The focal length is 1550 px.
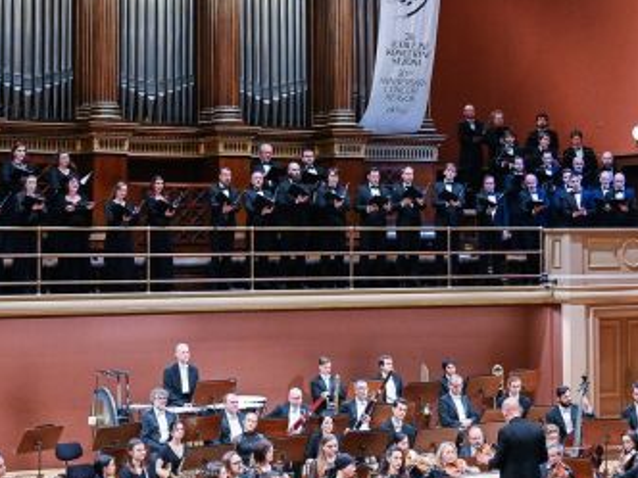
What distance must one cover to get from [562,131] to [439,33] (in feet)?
7.42

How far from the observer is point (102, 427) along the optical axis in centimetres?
1280

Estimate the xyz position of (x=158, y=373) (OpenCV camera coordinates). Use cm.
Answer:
(-160, 134, 1558)

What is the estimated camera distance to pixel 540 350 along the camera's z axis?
17547mm

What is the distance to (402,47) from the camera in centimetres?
1777

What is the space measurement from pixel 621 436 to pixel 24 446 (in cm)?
532

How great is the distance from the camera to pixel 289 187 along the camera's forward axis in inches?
645

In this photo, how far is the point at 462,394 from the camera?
1535 cm

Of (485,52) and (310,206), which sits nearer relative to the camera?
(310,206)

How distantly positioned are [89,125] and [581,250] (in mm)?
5673

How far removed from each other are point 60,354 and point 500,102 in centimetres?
805

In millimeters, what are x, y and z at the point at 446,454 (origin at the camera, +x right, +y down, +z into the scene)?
(1027, 1724, 12531)

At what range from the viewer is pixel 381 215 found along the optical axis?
664 inches

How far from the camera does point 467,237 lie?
58.3 feet

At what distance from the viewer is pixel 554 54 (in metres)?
20.0

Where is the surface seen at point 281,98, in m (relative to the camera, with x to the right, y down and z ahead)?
(-0.45, -1.69, 18.59)

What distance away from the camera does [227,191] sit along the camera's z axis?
16081mm

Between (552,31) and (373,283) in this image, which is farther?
(552,31)

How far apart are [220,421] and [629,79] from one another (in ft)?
25.8

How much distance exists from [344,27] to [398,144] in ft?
5.18
